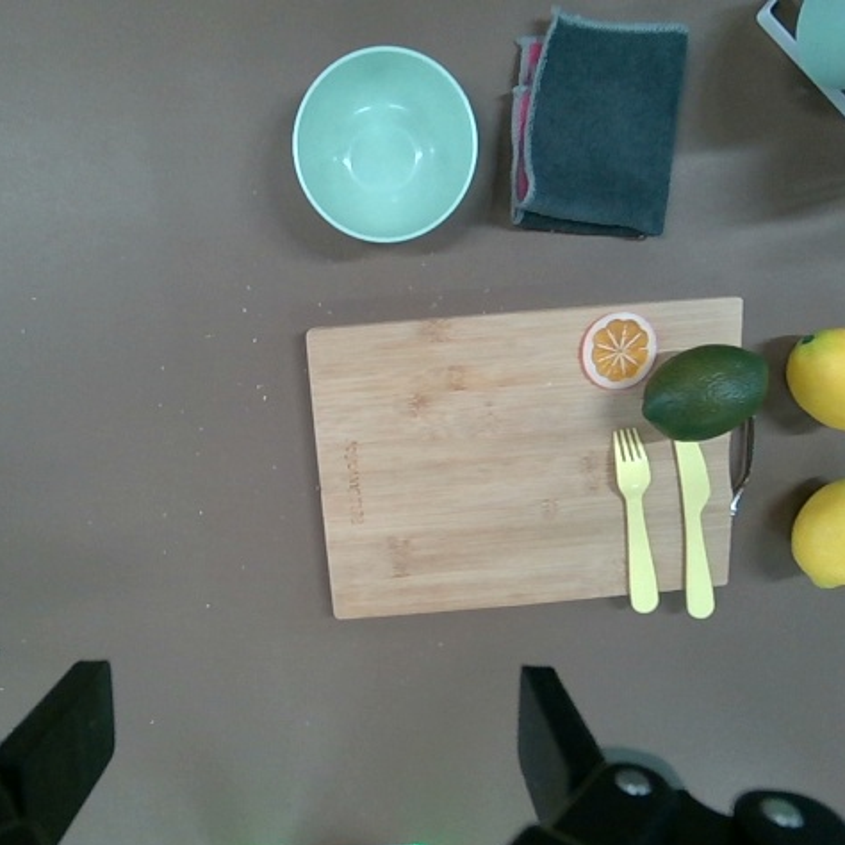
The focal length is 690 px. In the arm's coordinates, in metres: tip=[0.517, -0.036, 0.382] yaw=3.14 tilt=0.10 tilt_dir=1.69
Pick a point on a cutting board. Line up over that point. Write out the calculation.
Cutting board: pixel (487, 464)
Spot straight below the gripper: (342, 405)
Offset right in the picture ≈ 0.112 m
Offset up in the picture ≈ -0.049 m
Picture right, in the arm's axes = (cos(yaw), sin(yaw)) = (cos(3.14), sin(3.14)) = (-1.000, 0.002)
Picture up, in the arm's axes = (-sin(yaw), cos(yaw)) = (-0.002, -1.000)
Move = offset right * picture right + offset up * picture up = 0.112 * (-1.000, 0.002) + (-0.049) * (-0.002, -1.000) = (-0.112, 0.049) m
New position = tip + move = (0.517, -0.036) + (-0.112, 0.049) = (0.405, 0.013) m
Distance to move = sqrt((-0.112)^2 + 0.049^2) = 0.122 m
Lined up before moving (within 0.02 m)? 0.122 >= 0.02, so no
